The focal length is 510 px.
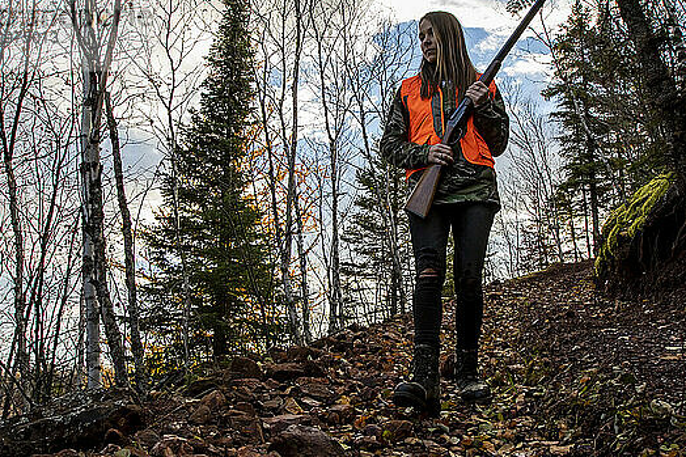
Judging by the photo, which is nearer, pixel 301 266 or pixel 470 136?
pixel 470 136

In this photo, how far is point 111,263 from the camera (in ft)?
30.3

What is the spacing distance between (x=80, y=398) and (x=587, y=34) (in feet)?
39.6

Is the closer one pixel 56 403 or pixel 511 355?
pixel 56 403

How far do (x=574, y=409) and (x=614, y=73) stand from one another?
641cm

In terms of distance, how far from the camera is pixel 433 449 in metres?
2.55

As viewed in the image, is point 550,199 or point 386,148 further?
point 550,199

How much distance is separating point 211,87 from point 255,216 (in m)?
5.00

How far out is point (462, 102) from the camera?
327 cm

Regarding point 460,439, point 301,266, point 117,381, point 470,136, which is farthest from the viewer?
point 301,266

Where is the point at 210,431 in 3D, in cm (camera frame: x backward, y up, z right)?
(-274, -109, -71)

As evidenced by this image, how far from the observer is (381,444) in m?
2.62

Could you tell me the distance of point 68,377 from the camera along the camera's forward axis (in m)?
7.67

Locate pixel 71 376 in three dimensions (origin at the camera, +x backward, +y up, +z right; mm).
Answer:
(-6993, -2019, -3702)

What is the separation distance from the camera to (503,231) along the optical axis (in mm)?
29586

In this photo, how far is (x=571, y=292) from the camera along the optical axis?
321 inches

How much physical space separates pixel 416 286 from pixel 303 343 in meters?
3.99

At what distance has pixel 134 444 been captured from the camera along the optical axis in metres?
2.55

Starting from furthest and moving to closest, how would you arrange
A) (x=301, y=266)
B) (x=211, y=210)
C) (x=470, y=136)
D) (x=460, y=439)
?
(x=211, y=210) → (x=301, y=266) → (x=470, y=136) → (x=460, y=439)

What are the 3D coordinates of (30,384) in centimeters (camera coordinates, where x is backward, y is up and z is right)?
(-611, -186, -371)

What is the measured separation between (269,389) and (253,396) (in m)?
0.20

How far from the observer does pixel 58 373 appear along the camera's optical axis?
6.96m

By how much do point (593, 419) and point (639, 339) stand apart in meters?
1.50
